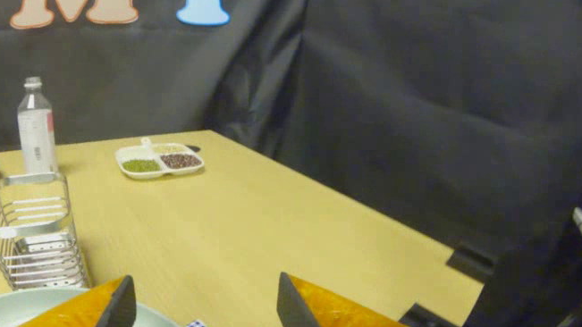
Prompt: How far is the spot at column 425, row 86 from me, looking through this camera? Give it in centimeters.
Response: 80 cm

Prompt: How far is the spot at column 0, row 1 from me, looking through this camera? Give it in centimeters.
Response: 33 cm

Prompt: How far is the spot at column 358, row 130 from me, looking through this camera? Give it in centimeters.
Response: 96 cm

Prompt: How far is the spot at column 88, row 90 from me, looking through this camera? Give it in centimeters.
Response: 63 cm

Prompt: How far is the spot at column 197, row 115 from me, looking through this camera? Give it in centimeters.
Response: 88 cm

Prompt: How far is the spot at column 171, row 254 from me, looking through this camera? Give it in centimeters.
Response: 28 cm

